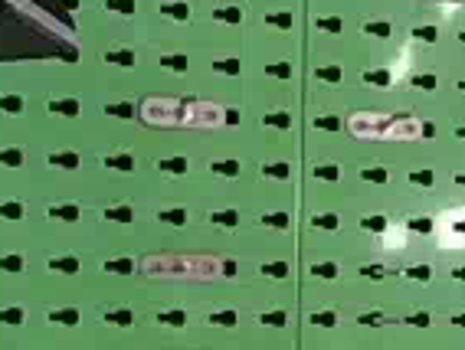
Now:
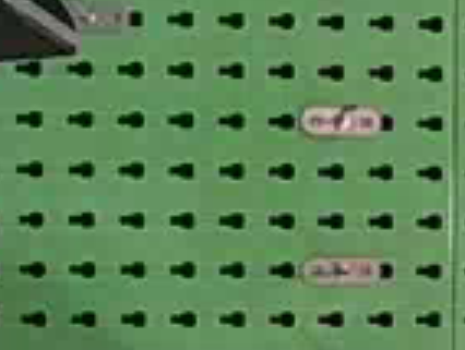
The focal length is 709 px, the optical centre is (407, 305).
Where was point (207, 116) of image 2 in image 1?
[37, 100]
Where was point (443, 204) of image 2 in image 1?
[290, 202]
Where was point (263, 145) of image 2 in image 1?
[99, 134]
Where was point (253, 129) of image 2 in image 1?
[88, 116]
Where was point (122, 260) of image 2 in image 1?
out of view
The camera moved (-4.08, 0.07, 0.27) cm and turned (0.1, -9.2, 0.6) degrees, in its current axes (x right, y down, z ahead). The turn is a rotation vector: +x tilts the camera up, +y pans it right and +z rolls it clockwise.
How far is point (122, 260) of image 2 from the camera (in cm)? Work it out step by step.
Same point in image 1: out of view, so can't triangulate
Depth by eye ~ 71.0 cm
